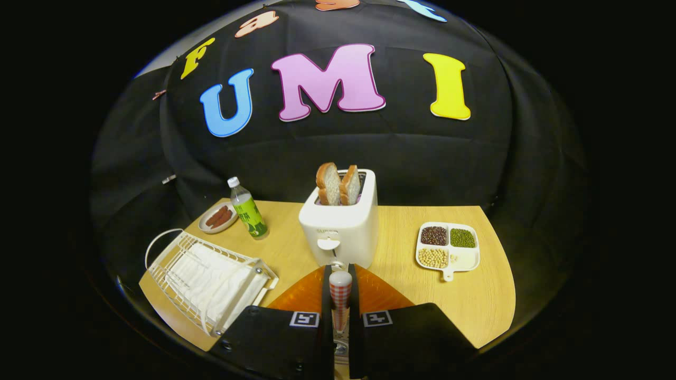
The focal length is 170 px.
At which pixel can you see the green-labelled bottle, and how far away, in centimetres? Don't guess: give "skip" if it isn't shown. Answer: (250,213), 40.8 centimeters
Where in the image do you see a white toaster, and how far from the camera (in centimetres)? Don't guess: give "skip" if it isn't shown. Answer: (341,226), 25.1 centimeters
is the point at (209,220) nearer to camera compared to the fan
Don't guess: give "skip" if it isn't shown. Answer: skip
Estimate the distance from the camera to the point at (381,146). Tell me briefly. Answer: 52.6 centimeters or so.
